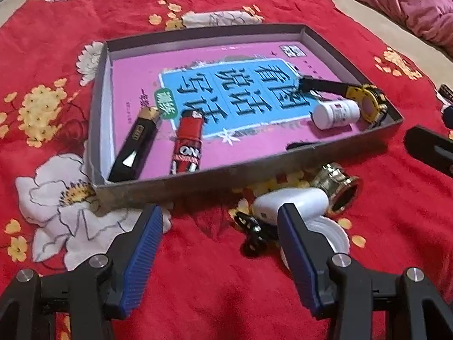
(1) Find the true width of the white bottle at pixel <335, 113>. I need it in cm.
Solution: Approximately 3 cm
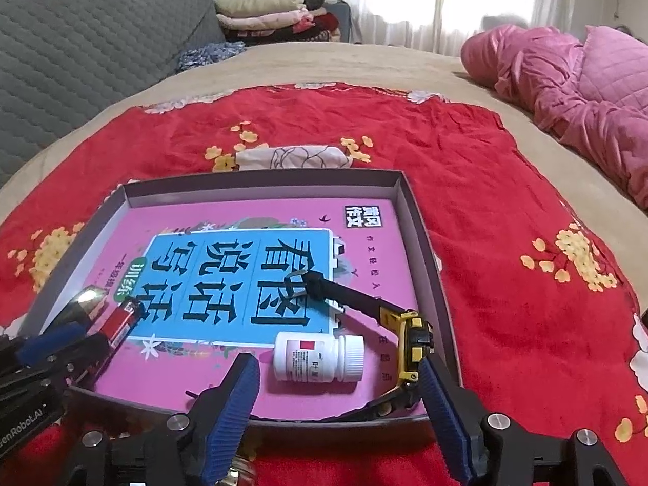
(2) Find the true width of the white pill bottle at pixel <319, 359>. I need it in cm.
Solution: Approximately 3 cm
